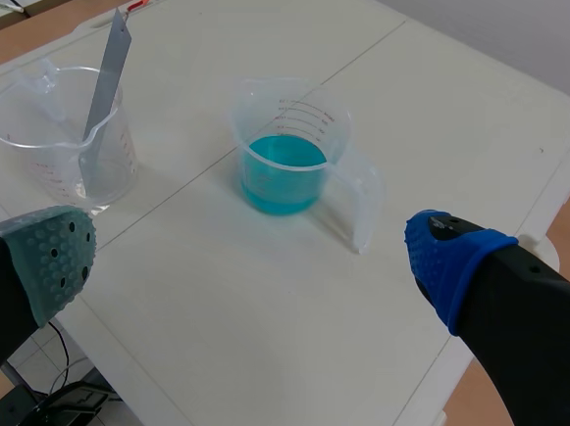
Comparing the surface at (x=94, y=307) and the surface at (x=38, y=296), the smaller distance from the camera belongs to the surface at (x=38, y=296).
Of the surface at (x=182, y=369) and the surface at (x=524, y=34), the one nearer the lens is the surface at (x=182, y=369).
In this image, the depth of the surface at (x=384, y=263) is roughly 34.4 cm.
